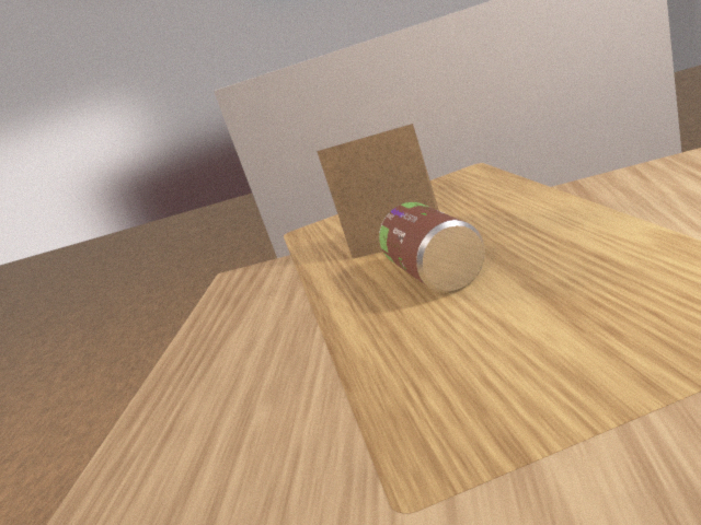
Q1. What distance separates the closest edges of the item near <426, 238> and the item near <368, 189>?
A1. 0.044 m

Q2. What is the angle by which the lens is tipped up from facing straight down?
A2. 69°

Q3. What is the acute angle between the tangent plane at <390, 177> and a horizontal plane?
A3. 90°

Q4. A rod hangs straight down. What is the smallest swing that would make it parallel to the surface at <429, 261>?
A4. 0°

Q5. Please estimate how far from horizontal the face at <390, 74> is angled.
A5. 90°

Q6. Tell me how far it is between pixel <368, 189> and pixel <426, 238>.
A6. 0.178 m

